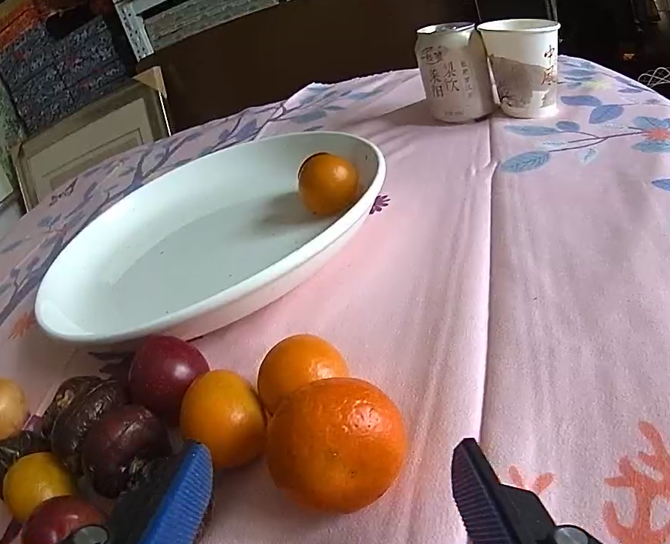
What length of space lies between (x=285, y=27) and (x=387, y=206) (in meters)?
0.99

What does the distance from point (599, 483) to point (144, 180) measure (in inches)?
21.66

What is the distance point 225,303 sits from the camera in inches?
7.84

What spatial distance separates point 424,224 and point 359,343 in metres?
0.10

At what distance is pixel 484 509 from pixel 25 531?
0.520 feet

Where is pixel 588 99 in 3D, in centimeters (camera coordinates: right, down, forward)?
(23.2, -16.8, 36.2)

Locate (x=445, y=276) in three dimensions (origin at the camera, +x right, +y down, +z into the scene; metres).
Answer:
(0.055, 0.002, 0.227)

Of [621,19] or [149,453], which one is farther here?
[621,19]

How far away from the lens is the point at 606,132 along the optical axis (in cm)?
30.0

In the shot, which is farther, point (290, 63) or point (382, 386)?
point (290, 63)

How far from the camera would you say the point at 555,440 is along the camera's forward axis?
0.14 meters

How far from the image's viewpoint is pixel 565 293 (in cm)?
18.9

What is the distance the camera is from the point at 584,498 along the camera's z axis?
4.59 inches

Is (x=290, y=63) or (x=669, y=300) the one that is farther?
(x=290, y=63)

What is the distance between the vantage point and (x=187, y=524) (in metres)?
0.09

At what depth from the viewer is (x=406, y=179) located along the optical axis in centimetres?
32.8

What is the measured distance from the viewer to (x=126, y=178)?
556 mm

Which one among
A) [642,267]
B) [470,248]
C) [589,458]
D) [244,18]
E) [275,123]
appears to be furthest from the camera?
[244,18]

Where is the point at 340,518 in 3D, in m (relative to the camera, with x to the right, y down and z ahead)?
(0.002, 0.082, 0.139)

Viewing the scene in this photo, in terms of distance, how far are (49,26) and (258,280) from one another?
161.6cm

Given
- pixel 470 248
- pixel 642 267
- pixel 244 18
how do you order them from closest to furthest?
pixel 642 267
pixel 470 248
pixel 244 18

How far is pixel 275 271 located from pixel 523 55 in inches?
11.34

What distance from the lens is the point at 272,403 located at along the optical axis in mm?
163
